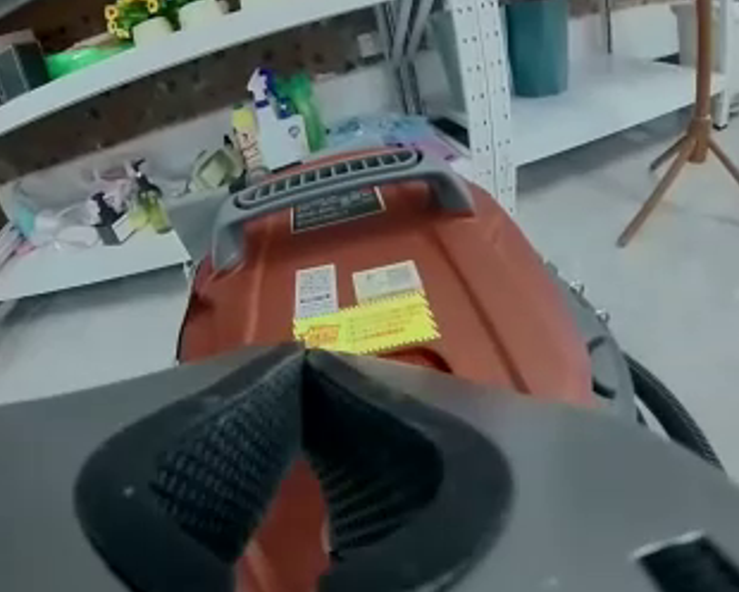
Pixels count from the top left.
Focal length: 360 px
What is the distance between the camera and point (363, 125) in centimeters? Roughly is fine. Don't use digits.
eighty centimetres
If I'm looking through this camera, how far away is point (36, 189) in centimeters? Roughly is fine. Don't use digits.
one hundred fifteen centimetres
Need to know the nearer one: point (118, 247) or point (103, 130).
point (118, 247)
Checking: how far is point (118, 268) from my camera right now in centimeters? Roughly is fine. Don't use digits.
seventy-seven centimetres
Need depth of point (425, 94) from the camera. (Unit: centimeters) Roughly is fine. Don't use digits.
one hundred eighteen centimetres
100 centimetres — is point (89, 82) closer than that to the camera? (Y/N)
Y
